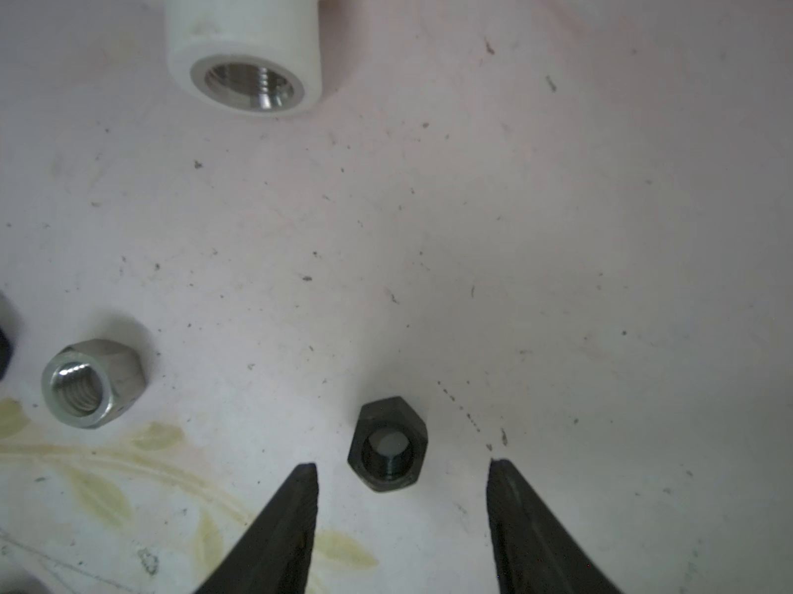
How much distance separates the camera from the silver nut at 92,378?
11.6 cm
For my lab report, what is the width of the black nut at 389,442?
2.4 cm
How far is the black nut at 389,442 located from the silver nut at 92,378?
10.6 cm
